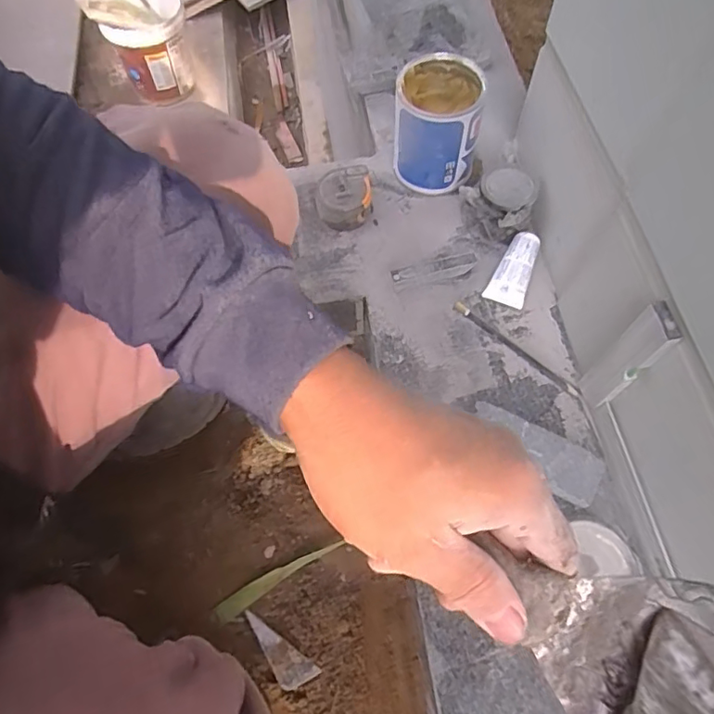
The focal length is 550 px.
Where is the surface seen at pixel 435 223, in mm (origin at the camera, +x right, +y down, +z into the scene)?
(98, -167, 685)

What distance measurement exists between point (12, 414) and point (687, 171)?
705 millimetres

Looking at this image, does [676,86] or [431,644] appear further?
[676,86]

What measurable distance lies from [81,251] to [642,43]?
0.605m

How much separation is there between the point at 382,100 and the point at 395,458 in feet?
2.369

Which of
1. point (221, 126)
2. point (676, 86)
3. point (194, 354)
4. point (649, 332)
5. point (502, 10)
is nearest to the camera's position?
point (194, 354)

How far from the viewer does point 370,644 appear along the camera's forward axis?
0.572m

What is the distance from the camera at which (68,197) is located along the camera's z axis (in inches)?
8.89

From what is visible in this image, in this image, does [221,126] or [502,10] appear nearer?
[221,126]

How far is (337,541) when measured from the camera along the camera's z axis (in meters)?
0.607

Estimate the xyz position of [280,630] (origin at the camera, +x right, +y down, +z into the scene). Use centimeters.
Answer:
(-8.1, 28.7, 57.9)

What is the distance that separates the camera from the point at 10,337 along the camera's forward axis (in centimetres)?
31.7

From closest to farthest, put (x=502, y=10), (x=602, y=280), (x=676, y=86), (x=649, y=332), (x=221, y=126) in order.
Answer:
1. (x=221, y=126)
2. (x=649, y=332)
3. (x=602, y=280)
4. (x=676, y=86)
5. (x=502, y=10)

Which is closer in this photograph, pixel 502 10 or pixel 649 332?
pixel 649 332

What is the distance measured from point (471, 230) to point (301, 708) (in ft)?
1.826

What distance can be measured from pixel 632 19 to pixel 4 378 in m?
0.641

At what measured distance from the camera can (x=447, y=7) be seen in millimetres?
846

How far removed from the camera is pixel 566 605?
0.221 metres

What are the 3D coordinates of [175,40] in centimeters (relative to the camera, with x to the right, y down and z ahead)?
(-70.5, -123.1, 213.8)

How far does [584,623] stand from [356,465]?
12.2 cm

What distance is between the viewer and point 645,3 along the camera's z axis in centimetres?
54.0

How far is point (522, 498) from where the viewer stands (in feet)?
0.645

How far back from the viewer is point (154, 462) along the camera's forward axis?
26.10 inches
